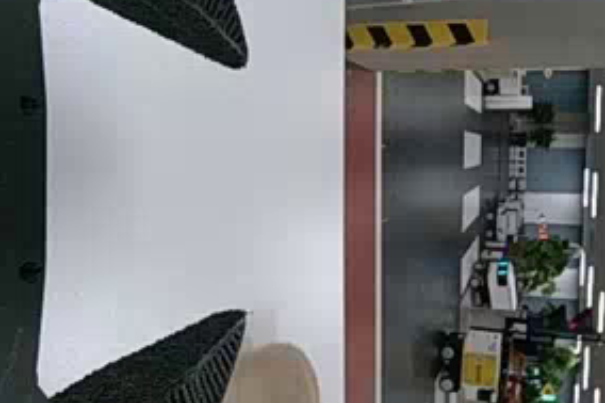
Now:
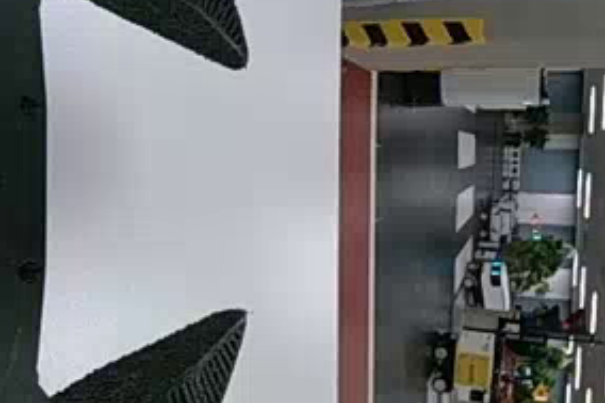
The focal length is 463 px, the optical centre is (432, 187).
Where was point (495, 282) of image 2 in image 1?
[501, 282]
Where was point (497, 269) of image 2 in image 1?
[504, 269]
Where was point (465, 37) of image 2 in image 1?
[468, 38]
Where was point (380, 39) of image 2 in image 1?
[384, 41]
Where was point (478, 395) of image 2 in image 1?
[485, 395]
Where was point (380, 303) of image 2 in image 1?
[386, 303]
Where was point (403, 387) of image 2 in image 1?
[411, 386]
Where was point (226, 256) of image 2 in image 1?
[234, 253]
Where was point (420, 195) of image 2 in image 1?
[426, 195]
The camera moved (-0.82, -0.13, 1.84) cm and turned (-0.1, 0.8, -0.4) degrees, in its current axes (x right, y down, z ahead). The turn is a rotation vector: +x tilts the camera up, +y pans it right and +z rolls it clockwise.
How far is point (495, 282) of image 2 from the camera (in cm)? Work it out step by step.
In image 1: (501, 282)
Lens distortion: small
Without the rotation = (501, 282) rotated by (0.1, -0.8, 0.4) degrees = (494, 281)
Shift in x = 494 - 495 = -1 px, too small to triangulate
Estimated depth ≈ 737.5 cm
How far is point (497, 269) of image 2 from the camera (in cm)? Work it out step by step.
In image 1: (504, 269)
Lens distortion: small
Without the rotation = (504, 269) rotated by (0.1, -0.8, 0.4) degrees = (497, 268)
Shift in y = 268 - 269 = -1 px, too small to triangulate
Estimated depth ≈ 758.3 cm
